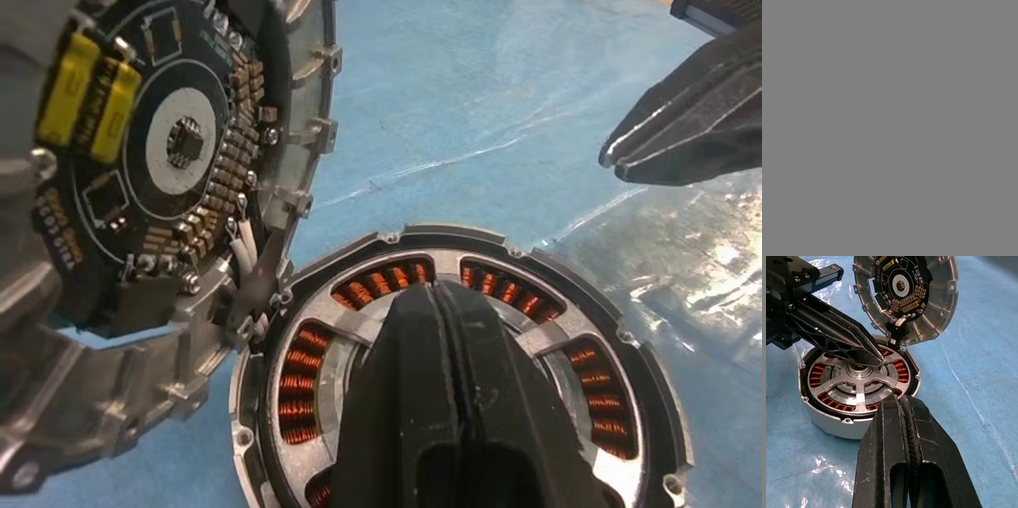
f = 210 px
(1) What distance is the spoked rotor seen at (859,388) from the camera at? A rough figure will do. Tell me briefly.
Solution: About 0.15 m from the camera.
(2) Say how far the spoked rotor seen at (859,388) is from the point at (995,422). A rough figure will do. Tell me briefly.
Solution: It's about 0.12 m.
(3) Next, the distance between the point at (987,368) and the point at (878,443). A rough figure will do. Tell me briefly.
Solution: Somewhere around 0.20 m.
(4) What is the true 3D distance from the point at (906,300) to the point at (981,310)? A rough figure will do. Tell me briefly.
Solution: About 0.21 m apart.
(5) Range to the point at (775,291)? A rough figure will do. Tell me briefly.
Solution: The point at (775,291) sits about 0.13 m away.
